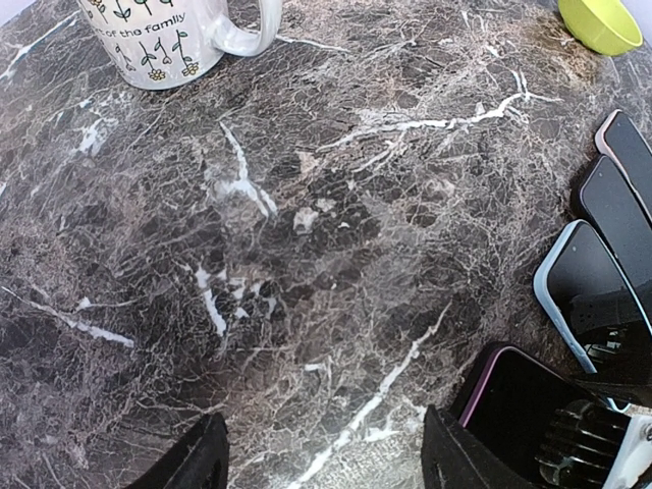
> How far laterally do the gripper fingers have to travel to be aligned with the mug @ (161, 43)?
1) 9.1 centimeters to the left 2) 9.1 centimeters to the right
1
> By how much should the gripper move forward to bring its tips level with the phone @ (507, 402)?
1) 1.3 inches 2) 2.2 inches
2
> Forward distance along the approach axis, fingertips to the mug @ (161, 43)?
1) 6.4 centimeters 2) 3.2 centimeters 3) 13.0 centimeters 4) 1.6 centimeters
3
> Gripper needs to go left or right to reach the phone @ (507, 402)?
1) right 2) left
1
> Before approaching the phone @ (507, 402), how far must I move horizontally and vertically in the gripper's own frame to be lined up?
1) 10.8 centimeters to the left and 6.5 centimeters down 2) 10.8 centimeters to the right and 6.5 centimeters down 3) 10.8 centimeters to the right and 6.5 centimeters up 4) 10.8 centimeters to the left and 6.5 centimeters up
2
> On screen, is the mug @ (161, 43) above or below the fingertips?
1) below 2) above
2
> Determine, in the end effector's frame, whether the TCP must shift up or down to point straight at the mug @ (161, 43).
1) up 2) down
1
